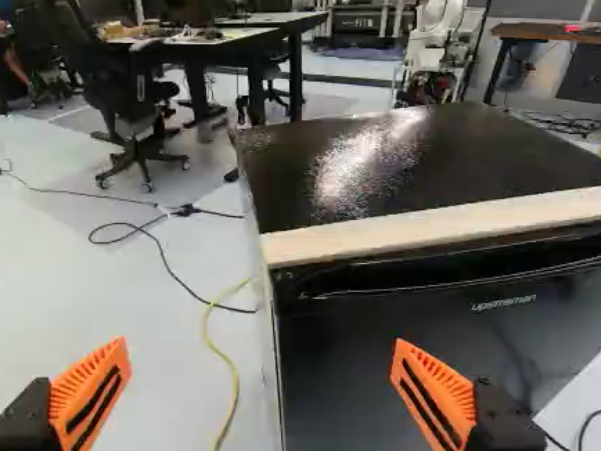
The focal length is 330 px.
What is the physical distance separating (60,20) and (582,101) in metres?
3.47

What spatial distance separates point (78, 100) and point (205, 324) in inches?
175.17

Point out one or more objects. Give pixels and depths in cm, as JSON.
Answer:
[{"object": "black fridge", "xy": [373, 390], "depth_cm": 40.1}]

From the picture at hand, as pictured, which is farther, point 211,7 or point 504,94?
point 504,94

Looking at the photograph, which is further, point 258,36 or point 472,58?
point 472,58

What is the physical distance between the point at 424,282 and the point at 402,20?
5980 mm

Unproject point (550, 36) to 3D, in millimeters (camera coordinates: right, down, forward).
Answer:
(1642, -1234, 2572)

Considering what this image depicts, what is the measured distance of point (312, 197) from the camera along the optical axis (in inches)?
15.82

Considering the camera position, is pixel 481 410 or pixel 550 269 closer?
pixel 481 410

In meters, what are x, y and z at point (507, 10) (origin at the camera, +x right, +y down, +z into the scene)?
(1.556, -1.617, 2.955)

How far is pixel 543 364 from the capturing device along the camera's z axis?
46.1 cm

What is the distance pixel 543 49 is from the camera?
2.95 m

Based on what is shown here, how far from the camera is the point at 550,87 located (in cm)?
300.8

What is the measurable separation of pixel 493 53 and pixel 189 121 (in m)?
2.56

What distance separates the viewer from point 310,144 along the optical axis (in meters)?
0.53

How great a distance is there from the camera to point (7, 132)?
3.28 m

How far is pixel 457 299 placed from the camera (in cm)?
33.1

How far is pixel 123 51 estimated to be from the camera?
5.117 feet
